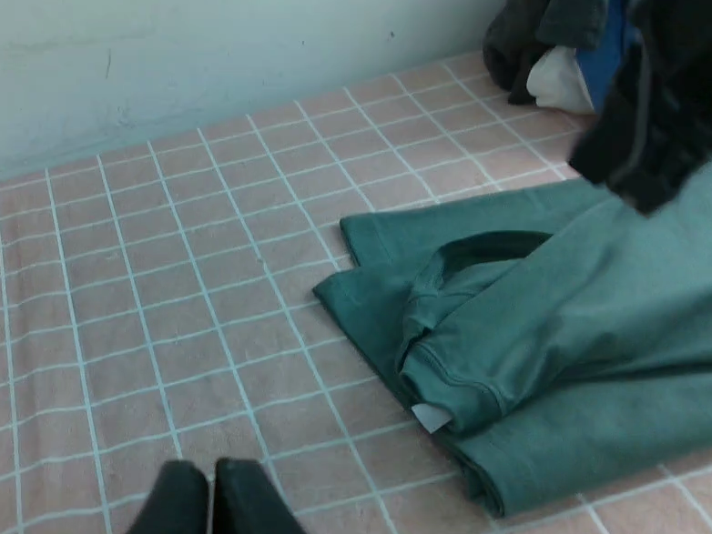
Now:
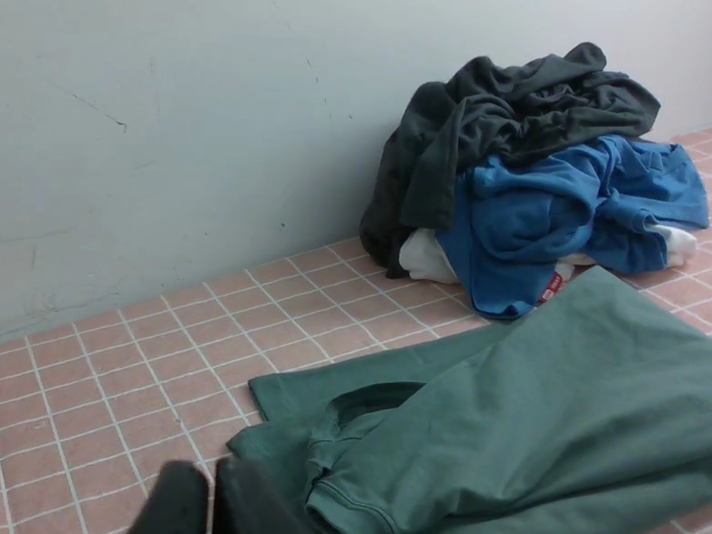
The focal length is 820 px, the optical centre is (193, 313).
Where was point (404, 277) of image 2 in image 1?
[529, 104]
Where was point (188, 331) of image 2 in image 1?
[274, 158]
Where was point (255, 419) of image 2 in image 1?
[346, 264]
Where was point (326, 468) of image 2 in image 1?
[427, 329]
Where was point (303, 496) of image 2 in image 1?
[397, 356]
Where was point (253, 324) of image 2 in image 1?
[349, 152]
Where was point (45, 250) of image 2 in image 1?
[120, 58]
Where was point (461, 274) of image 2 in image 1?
[598, 104]
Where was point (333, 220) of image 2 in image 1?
[450, 30]
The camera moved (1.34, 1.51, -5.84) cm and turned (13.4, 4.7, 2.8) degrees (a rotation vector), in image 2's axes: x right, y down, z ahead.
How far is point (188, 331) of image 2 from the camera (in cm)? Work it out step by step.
Same point in image 1: (274, 158)
Lens distortion: small
Corrected for the turn = (274, 158) rotated by (-13.4, -4.7, -2.8) degrees = (203, 350)
Parallax in y = 350 - 331 = 19 px
Pixels from centre = 350 - 313 = 37 px
Depth = (focal length · move down - pixels from centre · move ahead) / parallax = (820 · 1.51 - 37 · (-5.84)) / 19 = (1238.2 - (-216.08)) / 19 = 1454.28 / 19 = 76.5 cm
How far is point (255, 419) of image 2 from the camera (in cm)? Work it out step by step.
Same point in image 1: (346, 264)
Lens distortion: small
Corrected for the turn = (346, 264) rotated by (-13.4, -4.7, -2.8) degrees = (281, 451)
Parallax in y = 451 - 419 = 32 px
Pixels from centre = 451 - 313 = 138 px
Depth = (focal length · move down - pixels from centre · move ahead) / parallax = (820 · 1.51 - 138 · (-5.84)) / 32 = (1238.2 - (-805.92)) / 32 = 2044.12 / 32 = 63.9 cm
